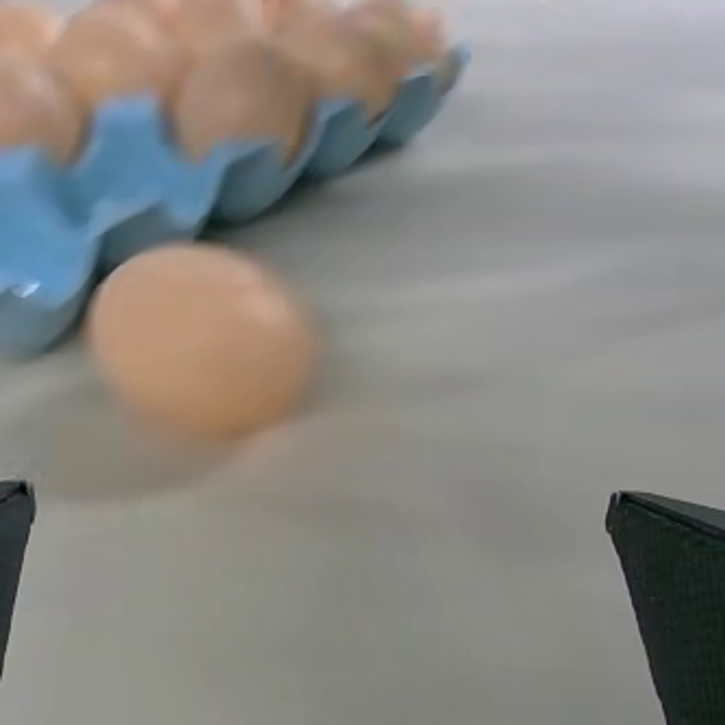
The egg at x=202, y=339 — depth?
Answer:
Close to 7.0 inches.
